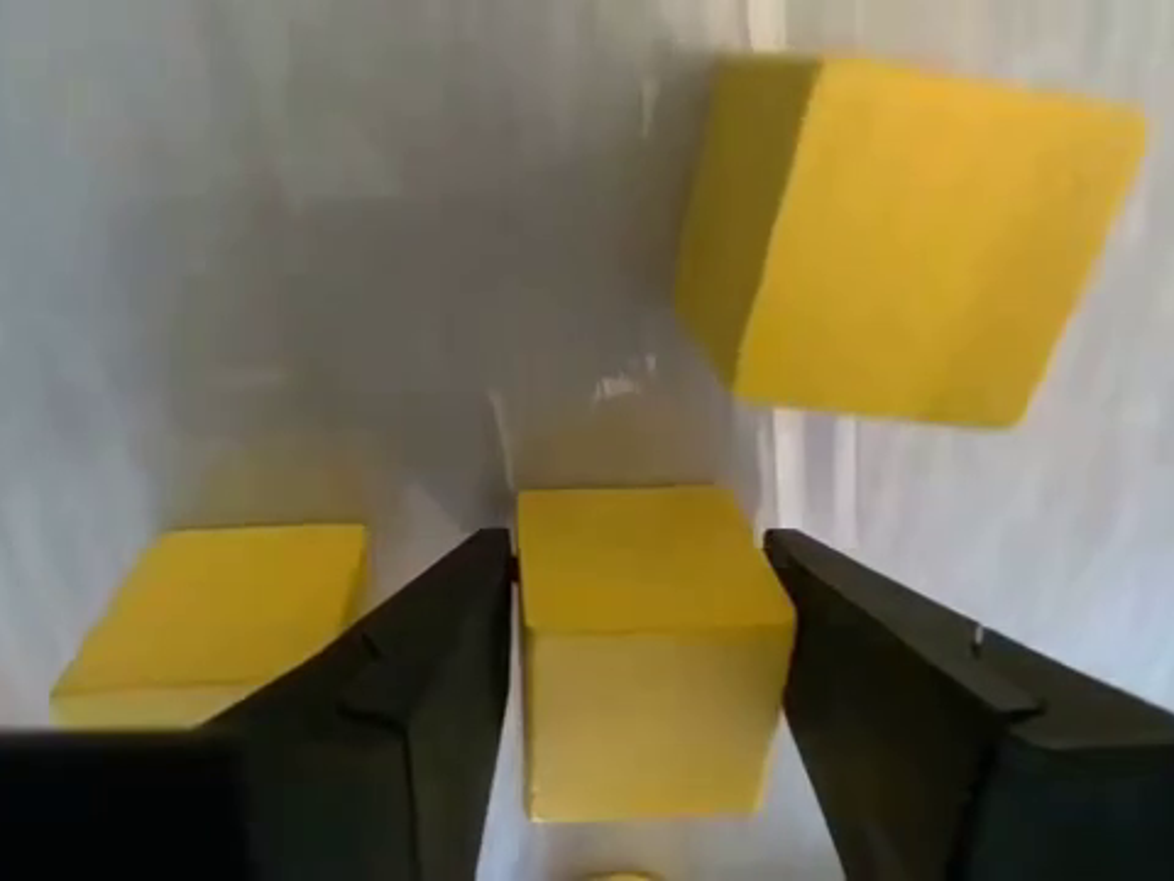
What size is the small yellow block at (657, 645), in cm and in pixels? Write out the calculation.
Actual span ≈ 4.2 cm
Opposite edges: (653, 486), (663, 819)
Span in the image = √((663 - 653)² + (819 - 486)²) = 333 px
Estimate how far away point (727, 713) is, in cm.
9.0
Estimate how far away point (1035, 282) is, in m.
0.071
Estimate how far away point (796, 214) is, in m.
0.068
